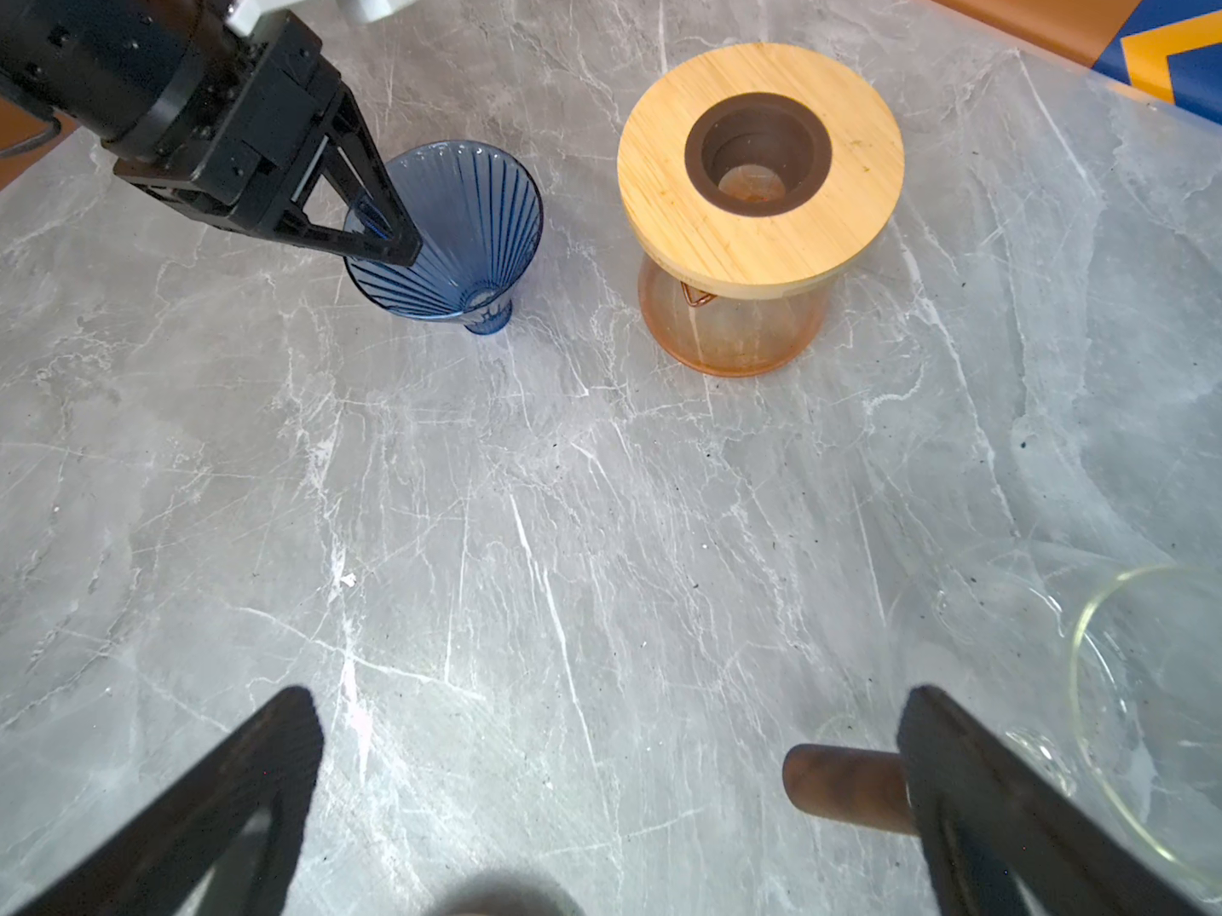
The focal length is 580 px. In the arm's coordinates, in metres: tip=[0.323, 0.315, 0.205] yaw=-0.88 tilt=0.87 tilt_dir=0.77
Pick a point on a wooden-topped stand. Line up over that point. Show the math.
Wooden-topped stand: pixel (759, 140)
Spot straight below the gripper: (649, 671)
Error right in the picture ≈ 0.059 m
Error up in the picture ≈ 0.205 m
Picture right, in the arm's axes = (cos(yaw), sin(yaw)) = (cos(-0.88), sin(-0.88)) = (0.637, -0.771)
Picture up, in the arm's axes = (-sin(yaw), cos(yaw)) = (0.771, 0.637)
Move = error right × picture right + error up × picture up = 0.059 × (0.637, -0.771) + 0.205 × (0.771, 0.637) = (0.196, 0.085) m
Target = tip + move = (0.323, 0.315) + (0.196, 0.085) = (0.519, 0.400) m
Distance to move = √(0.196² + 0.085²) = 0.214 m
Lined up to begin with (within 0.02 m)? 0.214 ≥ 0.02, so no
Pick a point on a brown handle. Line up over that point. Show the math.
Brown handle: pixel (844, 786)
Spot straight below the gripper: (649, 671)
Error right in the picture ≈ 0.067 m
Error up in the picture ≈ -0.032 m
Picture right, in the arm's axes = (cos(yaw), sin(yaw)) = (cos(-0.88), sin(-0.88)) = (0.637, -0.771)
Picture up, in the arm's axes = (-sin(yaw), cos(yaw)) = (0.771, 0.637)
Move = error right × picture right + error up × picture up = 0.067 × (0.637, -0.771) + (-0.032) × (0.771, 0.637) = (0.018, -0.072) m
Target = tip + move = (0.323, 0.315) + (0.018, -0.072) = (0.341, 0.243) m
Distance to move = √(0.018² + (-0.072)²) = 0.074 m
Lined up to begin with (within 0.02 m)? 0.074 ≥ 0.02, so no
